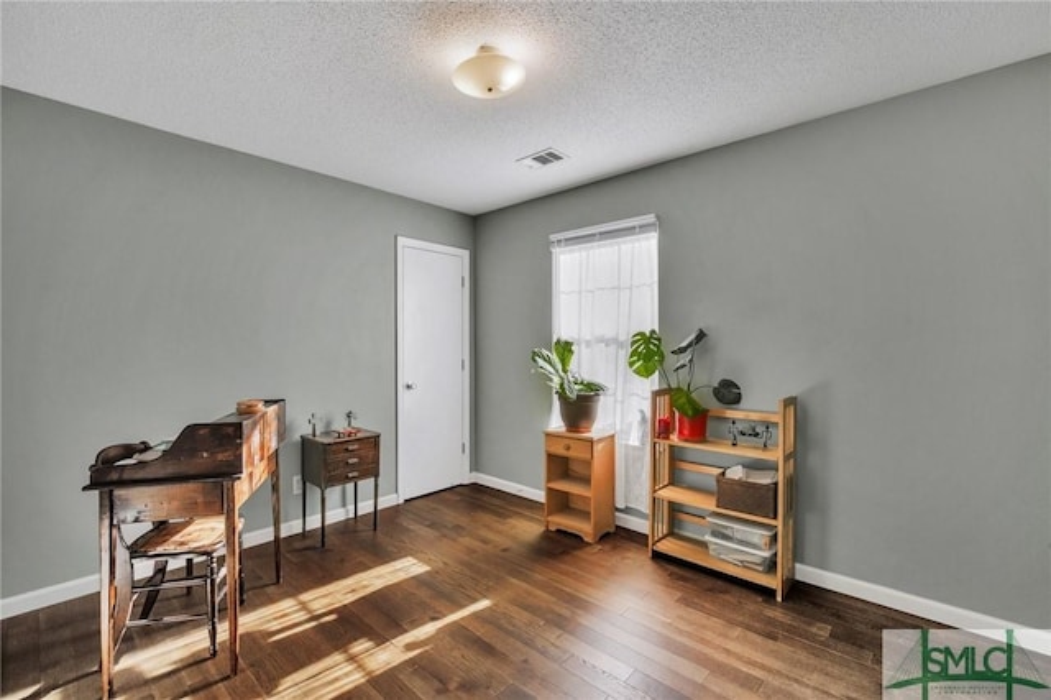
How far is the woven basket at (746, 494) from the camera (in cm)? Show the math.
Edges: (715, 493), (777, 501)
True span ≈ 34.6 cm
Span in the image = √((777 − 715)² + (501 − 493)²) = 63 px
Focal length ≈ 470 px
Depth = focal length × true span / span in the image = 470 × 34.6 / 63 = 258.1 cm
